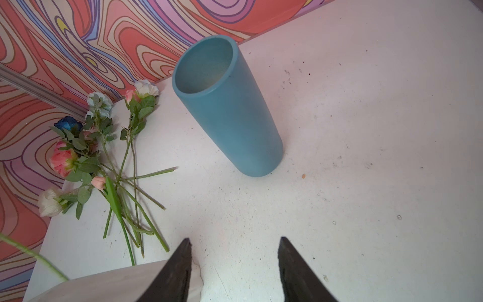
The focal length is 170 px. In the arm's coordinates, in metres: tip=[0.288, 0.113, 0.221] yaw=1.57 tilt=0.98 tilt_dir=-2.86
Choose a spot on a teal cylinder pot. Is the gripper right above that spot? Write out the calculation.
Teal cylinder pot: pixel (215, 86)
Spot straight below the gripper: (284, 243)
Gap right in the picture: about -0.015 m
Gap up in the picture: about 0.113 m
Picture right, in the arm's axes = (cos(yaw), sin(yaw)) = (cos(1.57), sin(1.57)) = (0.001, 1.000)
Picture up, in the arm's axes = (-sin(yaw), cos(yaw)) = (-1.000, 0.001)
Move = gap right * picture right + gap up * picture up = -0.015 * (0.001, 1.000) + 0.113 * (-1.000, 0.001) = (-0.113, -0.015) m
New position = tip + move = (0.288, 0.113) + (-0.113, -0.015) = (0.175, 0.098) m
Distance to move = sqrt((-0.113)^2 + (-0.015)^2) = 0.114 m
Lined up (within 0.02 m)? 0.114 >= 0.02, so no
